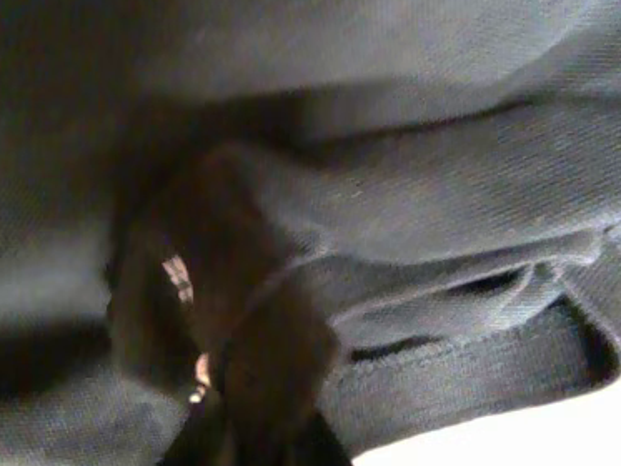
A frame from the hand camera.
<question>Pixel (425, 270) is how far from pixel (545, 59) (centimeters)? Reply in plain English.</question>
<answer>As the crow flies, pixel (545, 59) to pixel (425, 270) is 4.5 centimeters.</answer>
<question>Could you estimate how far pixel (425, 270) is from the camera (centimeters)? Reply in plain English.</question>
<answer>The depth at pixel (425, 270) is 10.9 centimeters.</answer>
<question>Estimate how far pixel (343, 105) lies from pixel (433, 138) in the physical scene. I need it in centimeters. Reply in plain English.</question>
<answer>The distance separating pixel (433, 138) and pixel (343, 105) is roughly 1.8 centimeters.</answer>
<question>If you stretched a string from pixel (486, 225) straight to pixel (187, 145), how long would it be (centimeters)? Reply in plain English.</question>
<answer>The estimated distance from pixel (187, 145) to pixel (486, 225) is 5.6 centimeters.</answer>
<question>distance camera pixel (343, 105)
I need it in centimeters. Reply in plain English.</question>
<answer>The estimated depth of pixel (343, 105) from the camera is 9.6 centimeters.</answer>
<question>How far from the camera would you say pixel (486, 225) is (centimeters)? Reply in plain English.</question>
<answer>Pixel (486, 225) lies at roughly 10.2 centimeters from the camera.</answer>
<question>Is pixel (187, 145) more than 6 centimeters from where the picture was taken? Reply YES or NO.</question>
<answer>YES.</answer>
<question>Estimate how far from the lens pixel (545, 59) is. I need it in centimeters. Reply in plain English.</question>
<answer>In camera coordinates, pixel (545, 59) has a depth of 10.2 centimeters.</answer>
